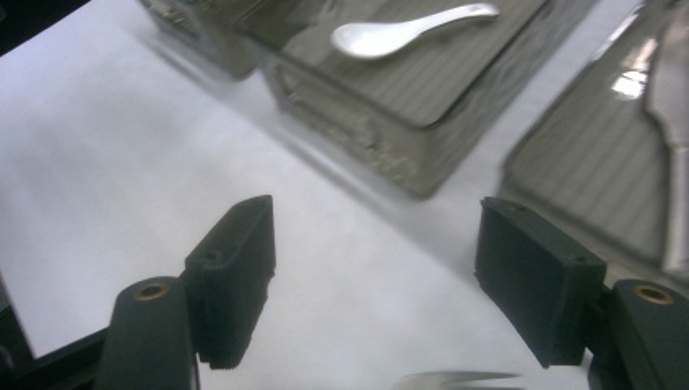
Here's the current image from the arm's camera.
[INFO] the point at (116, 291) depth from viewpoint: 238 mm.
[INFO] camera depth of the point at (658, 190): 204 mm.
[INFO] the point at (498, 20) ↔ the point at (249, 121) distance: 221 mm.
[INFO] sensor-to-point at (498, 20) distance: 290 mm.
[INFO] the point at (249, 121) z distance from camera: 288 mm.
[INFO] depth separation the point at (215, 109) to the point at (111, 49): 65 mm.
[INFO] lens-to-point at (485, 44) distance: 280 mm.
